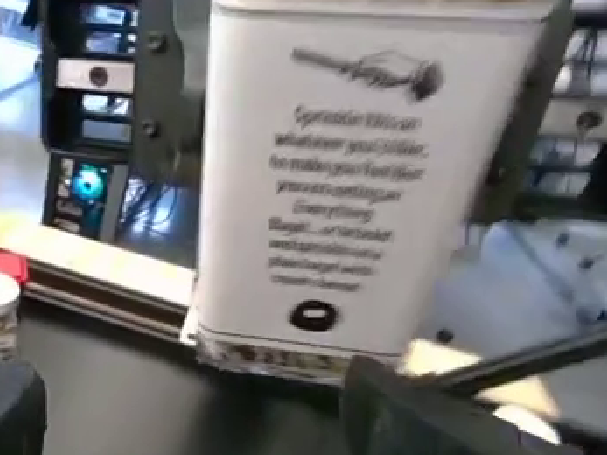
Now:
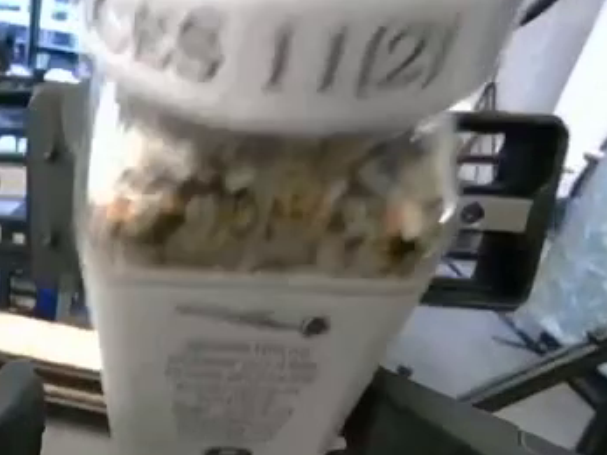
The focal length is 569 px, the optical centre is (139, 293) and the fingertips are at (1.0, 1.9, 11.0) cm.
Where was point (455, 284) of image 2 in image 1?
[553, 199]
